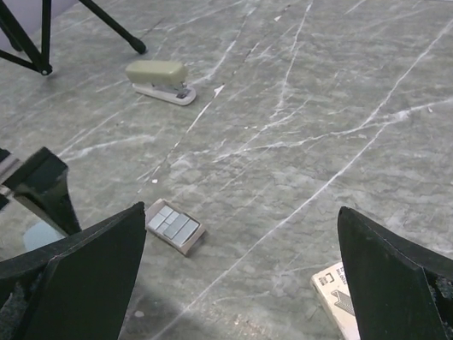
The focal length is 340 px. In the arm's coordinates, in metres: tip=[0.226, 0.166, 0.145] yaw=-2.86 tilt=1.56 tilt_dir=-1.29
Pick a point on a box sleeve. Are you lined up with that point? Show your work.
Box sleeve: at (340, 302)
Going straight down, the gripper lands at: (281, 315)
Offset right in the image ≈ 0.045 m
Offset up in the image ≈ 0.001 m
Image right, in the arm's axes = (cos(yaw), sin(yaw)) = (cos(-2.86), sin(-2.86)) = (-0.961, -0.278)
Image up, in the arm's axes = (-sin(yaw), cos(yaw)) = (0.278, -0.961)
Move = offset right × image right + offset up × image up = 0.045 × (-0.961, -0.278) + 0.001 × (0.278, -0.961) = (-0.043, -0.013) m
Goal = tip + move = (0.226, 0.166) + (-0.043, -0.013) = (0.183, 0.153) m
Distance to move = √((-0.043)² + (-0.013)²) = 0.045 m
Lined up (within 0.02 m)? 0.045 ≥ 0.02, so no
